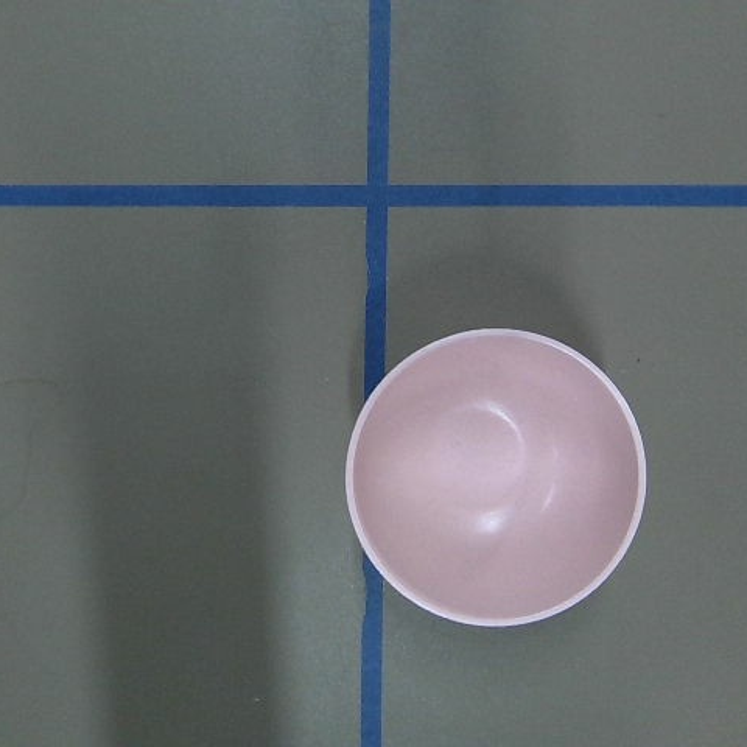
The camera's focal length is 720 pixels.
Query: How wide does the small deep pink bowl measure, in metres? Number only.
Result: 0.125
